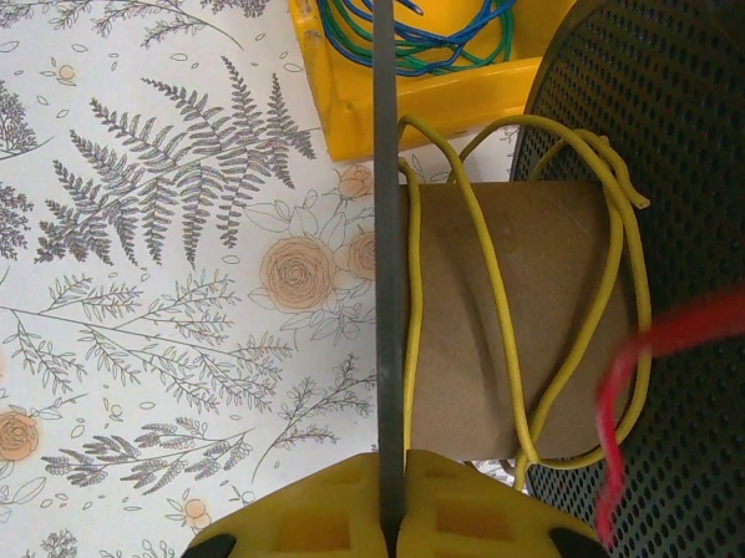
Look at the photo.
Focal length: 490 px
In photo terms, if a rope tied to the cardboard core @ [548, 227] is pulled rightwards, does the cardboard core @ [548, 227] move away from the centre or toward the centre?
away from the centre
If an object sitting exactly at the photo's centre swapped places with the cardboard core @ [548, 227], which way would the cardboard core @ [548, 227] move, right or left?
left
